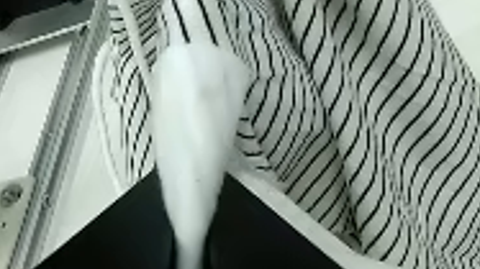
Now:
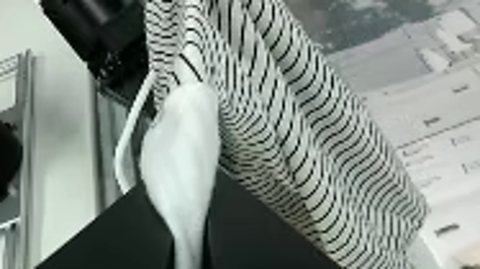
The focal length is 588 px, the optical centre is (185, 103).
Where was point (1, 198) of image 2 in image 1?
[77, 0]
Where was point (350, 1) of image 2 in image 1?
out of view
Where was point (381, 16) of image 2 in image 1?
out of view
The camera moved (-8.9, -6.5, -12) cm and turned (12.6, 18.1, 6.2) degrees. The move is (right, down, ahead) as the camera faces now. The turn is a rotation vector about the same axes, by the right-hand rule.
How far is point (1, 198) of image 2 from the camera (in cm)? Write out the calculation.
In image 1: (77, 0)
Lens distortion: small
With the camera's turn undone = (77, 0) rotated by (-12.6, -18.1, -6.2) degrees = (-137, 151)
Parallax in x = -137 − 1 = -138 px
Pixels from centre = -137 − 185 = -322 px
Depth = (focal length × move right − pixels from centre × move ahead) ÷ parallax = (588 × (-8.9) − (-322) × (-12)) ÷ (-138) = (-5233.2 − 3864) ÷ (-138) = -9097.2 ÷ (-138) = 65.9 cm
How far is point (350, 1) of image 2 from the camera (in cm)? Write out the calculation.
In image 1: out of view, so can't triangulate
Estimated depth ≈ 71.4 cm
